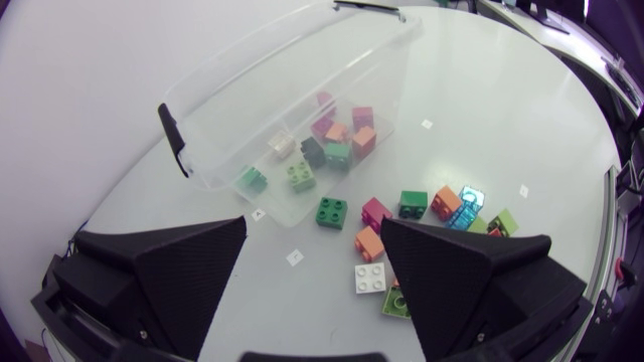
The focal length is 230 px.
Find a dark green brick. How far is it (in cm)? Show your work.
Location: (330, 210)
Endpoints: (317, 209), (345, 216)
Size in pixels = √((345 - 317)² + (216 - 209)²) = 29 px
True size ≈ 3.5 cm
Distance = focal length · true size / size in pixels = 230 · 3.5 / 29 = 27.8 cm
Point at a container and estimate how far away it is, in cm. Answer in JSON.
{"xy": [231, 74], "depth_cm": 27.5}
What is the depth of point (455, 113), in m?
0.333
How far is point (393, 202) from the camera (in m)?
0.275
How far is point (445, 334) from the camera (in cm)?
4.7
